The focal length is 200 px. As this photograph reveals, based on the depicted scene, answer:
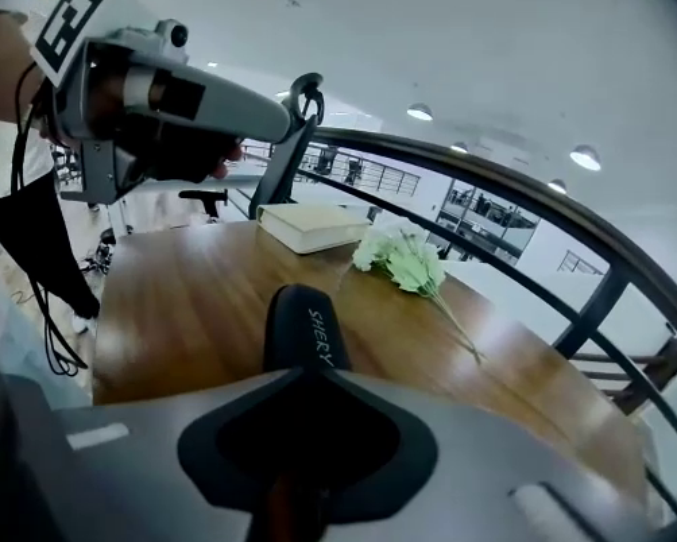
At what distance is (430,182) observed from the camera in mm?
5575

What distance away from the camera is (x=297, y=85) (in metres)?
0.455

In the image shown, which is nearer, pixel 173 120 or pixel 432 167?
pixel 173 120

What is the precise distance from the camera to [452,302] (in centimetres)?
35.1

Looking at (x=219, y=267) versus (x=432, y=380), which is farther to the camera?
(x=219, y=267)

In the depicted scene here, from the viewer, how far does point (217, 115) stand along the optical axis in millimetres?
81

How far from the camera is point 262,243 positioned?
36.2 cm

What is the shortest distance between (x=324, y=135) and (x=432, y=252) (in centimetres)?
75.6

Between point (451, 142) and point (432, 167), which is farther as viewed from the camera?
point (451, 142)

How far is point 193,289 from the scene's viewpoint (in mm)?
217

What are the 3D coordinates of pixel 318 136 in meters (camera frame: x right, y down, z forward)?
(-0.079, -0.612, 0.829)

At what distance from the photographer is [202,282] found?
0.232 meters

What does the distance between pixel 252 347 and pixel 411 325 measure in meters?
0.205

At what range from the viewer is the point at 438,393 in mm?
188

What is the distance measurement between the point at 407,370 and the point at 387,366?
24mm

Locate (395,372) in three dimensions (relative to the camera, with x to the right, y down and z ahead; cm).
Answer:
(6.2, 10.7, 20.1)

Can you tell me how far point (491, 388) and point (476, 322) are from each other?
0.437ft

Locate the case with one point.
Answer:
[301,326]
